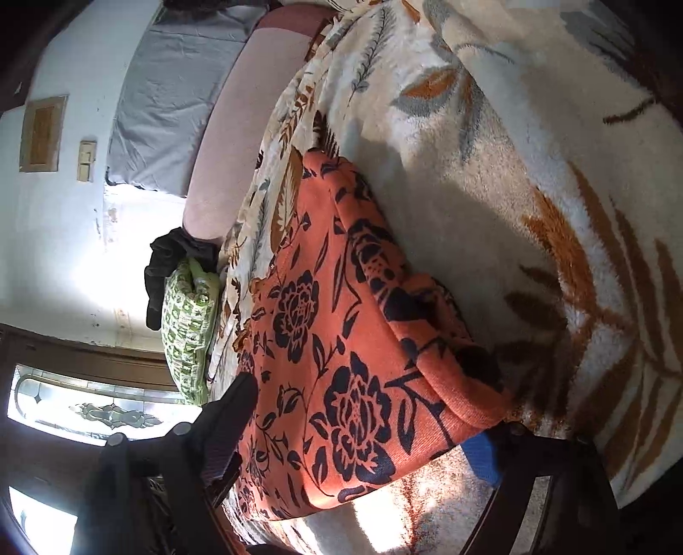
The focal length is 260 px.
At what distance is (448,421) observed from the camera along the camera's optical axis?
7.5 centimetres

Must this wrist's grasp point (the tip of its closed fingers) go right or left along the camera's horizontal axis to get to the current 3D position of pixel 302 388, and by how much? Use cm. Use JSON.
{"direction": "left", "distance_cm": 3.3}

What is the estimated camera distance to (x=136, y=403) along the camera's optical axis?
962mm

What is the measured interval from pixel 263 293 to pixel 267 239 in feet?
0.544

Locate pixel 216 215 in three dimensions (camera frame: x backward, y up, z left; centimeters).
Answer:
(-61.5, 22.8, 34.8)

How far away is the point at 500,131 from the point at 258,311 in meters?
0.283

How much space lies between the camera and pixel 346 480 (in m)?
0.119

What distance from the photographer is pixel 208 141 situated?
1.706ft

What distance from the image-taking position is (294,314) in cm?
21.7

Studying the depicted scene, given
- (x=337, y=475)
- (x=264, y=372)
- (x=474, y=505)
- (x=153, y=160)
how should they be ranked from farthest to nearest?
(x=153, y=160) → (x=264, y=372) → (x=337, y=475) → (x=474, y=505)

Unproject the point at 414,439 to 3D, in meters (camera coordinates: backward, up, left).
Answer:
(-0.086, -0.052, -0.025)

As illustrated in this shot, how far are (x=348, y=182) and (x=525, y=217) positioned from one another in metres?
0.115

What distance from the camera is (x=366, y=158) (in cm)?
19.5

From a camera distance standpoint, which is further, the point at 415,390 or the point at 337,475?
the point at 337,475

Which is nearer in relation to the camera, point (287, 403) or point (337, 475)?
point (337, 475)

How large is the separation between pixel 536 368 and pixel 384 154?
171mm

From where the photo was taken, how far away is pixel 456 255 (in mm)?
117

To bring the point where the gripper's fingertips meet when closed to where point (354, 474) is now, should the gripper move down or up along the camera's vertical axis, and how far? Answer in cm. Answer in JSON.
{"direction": "down", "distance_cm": 5.3}

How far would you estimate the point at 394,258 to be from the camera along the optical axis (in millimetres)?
123

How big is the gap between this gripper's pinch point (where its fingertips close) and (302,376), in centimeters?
6.6

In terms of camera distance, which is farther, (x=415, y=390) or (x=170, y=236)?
(x=170, y=236)

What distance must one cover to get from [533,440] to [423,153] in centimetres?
15.8

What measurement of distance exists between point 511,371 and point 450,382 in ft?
0.116

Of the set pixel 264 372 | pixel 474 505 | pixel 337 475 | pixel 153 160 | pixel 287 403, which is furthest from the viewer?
pixel 153 160

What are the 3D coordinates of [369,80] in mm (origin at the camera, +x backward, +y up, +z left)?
(-208, 238, -25)

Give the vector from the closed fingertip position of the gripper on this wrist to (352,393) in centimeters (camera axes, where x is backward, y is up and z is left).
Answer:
(0.4, -1.0, -0.2)

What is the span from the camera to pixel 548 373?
0.074 metres
